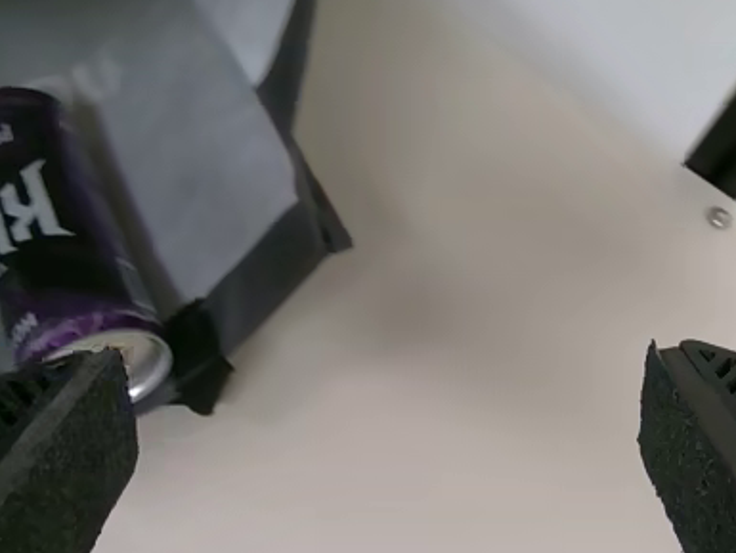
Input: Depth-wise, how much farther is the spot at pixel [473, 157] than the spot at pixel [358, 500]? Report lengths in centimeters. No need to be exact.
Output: 9 cm behind.
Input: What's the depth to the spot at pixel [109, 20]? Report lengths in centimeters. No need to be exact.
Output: Approximately 43 cm.
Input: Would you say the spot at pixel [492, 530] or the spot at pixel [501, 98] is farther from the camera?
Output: The spot at pixel [501, 98] is deeper.
